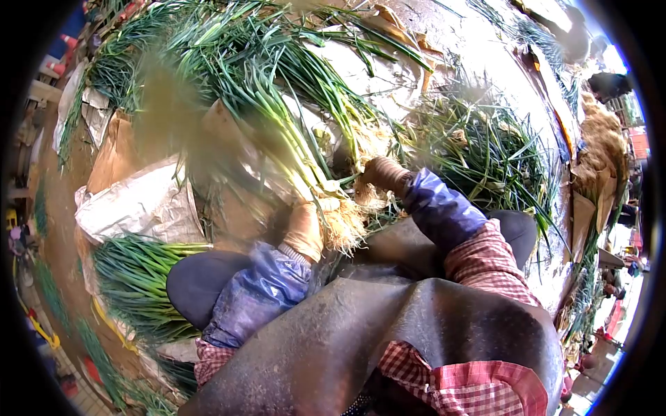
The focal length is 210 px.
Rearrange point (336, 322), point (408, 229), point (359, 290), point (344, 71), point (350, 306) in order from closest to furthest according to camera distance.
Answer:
point (336, 322)
point (350, 306)
point (359, 290)
point (408, 229)
point (344, 71)

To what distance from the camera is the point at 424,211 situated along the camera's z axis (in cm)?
38.4

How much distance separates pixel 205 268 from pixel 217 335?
0.136 metres

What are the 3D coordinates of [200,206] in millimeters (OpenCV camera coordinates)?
(-459, -11, 645)

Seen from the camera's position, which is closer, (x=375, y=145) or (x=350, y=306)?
(x=350, y=306)

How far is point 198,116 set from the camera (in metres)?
0.616

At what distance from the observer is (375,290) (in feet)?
0.877

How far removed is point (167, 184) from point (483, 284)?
877 mm

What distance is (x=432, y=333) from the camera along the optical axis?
0.542ft

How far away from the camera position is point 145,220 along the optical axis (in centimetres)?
58.5

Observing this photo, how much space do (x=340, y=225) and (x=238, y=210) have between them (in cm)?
46.3

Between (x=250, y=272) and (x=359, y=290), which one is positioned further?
(x=250, y=272)

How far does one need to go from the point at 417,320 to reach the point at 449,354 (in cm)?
4.8

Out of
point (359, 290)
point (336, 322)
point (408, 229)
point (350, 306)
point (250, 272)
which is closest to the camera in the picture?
point (336, 322)

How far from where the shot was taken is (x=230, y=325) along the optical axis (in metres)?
0.248

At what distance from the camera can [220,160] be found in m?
0.667

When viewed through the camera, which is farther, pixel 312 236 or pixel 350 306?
pixel 312 236

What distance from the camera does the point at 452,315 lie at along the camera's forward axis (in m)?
0.173

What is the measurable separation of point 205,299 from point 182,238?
498 millimetres

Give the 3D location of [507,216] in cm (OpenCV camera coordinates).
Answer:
(40.4, 1.6, 36.3)

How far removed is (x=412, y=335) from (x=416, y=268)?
269mm

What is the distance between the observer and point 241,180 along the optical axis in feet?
2.198

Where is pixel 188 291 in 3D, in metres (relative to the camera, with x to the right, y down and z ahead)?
(-0.249, 0.142, 0.290)
